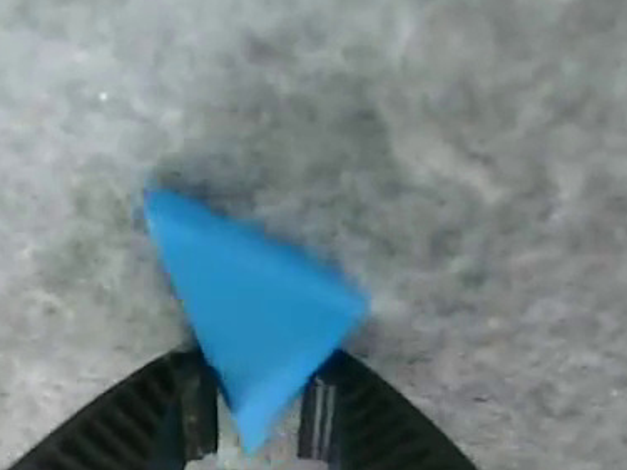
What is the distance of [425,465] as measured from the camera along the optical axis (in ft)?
0.323

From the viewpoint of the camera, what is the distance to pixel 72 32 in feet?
0.318

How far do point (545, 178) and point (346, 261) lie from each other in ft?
0.100

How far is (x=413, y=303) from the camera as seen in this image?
119 mm

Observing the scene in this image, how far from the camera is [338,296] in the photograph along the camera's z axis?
0.373ft

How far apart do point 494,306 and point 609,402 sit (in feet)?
0.094

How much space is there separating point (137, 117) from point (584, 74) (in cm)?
5.9

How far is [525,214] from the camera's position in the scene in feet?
0.366

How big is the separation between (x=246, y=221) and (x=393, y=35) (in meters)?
0.034

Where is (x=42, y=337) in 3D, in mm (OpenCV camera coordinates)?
(-45, 17, 123)

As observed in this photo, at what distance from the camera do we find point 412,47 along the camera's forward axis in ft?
0.323

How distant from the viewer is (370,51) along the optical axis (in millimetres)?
98

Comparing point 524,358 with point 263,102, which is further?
point 524,358

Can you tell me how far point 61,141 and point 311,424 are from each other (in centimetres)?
5.6

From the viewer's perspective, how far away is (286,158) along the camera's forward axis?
106 mm

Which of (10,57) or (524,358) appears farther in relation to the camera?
(524,358)

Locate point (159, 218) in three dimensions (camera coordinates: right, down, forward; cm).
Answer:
(-2.2, -0.2, 10.6)

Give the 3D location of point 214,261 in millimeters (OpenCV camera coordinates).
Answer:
(-14, 4, 108)

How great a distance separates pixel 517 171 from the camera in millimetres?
108

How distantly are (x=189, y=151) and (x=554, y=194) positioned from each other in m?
0.052
